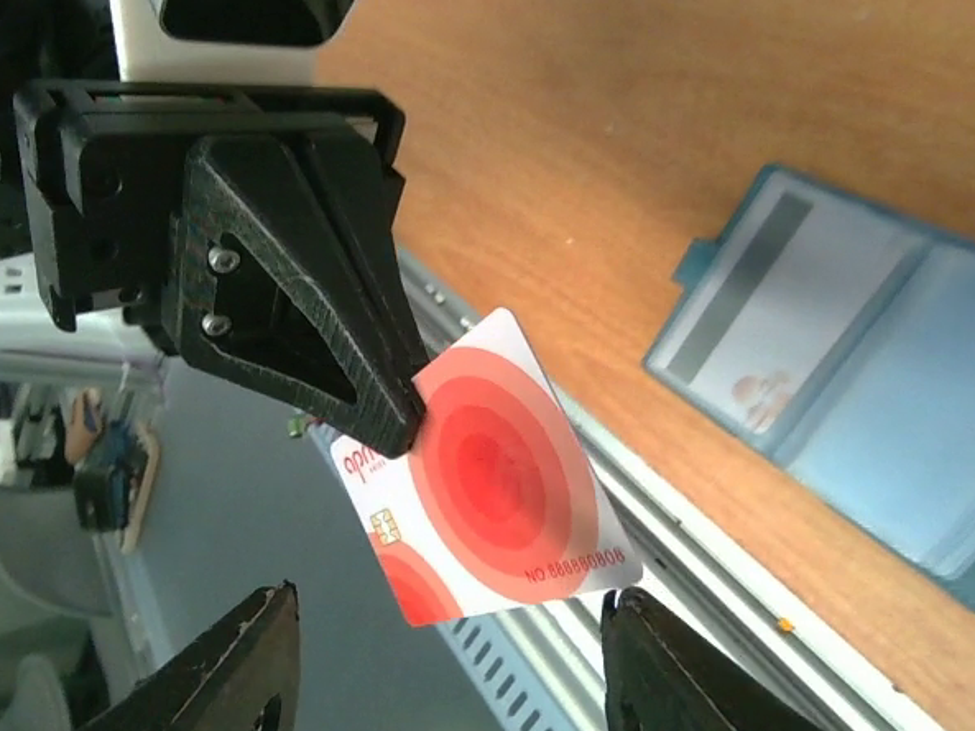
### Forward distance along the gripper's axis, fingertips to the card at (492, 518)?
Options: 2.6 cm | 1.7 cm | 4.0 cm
4.0 cm

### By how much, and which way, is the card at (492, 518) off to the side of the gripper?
Right: 0.9 cm.

